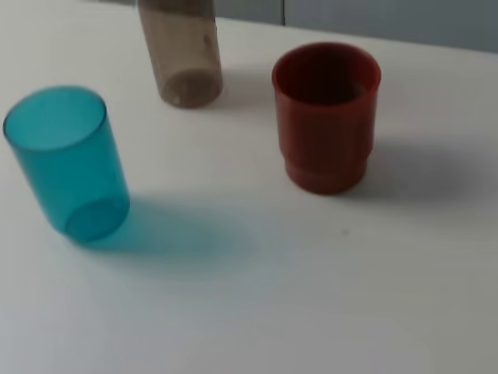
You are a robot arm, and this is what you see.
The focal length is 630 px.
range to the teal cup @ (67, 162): 0.430 metres
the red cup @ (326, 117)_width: 0.077 metres
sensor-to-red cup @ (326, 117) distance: 0.453 metres
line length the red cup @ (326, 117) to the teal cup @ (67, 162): 0.181 metres
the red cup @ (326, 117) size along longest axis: 0.117 metres
